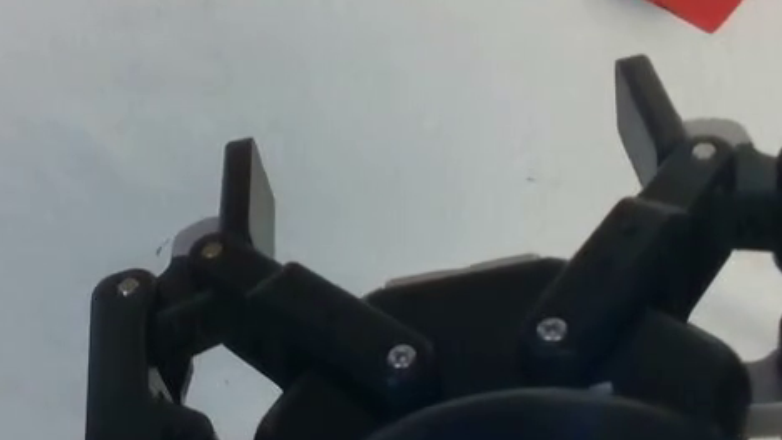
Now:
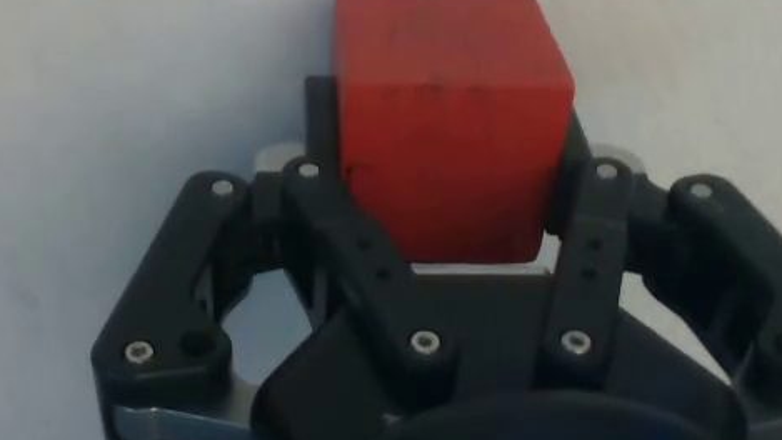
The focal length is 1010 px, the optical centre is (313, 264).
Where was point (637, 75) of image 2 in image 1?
out of view
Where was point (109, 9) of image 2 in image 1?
out of view
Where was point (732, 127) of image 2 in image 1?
out of view
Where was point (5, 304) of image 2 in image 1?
out of view
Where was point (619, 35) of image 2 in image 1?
out of view
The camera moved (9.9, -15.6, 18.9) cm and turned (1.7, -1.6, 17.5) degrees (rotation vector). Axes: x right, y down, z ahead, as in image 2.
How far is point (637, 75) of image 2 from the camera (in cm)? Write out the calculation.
Match in image 1: out of view, so can't triangulate
Depth by eye ≈ 29.5 cm
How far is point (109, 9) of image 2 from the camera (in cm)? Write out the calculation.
Match in image 1: out of view, so can't triangulate
Depth by eye ≈ 25.7 cm
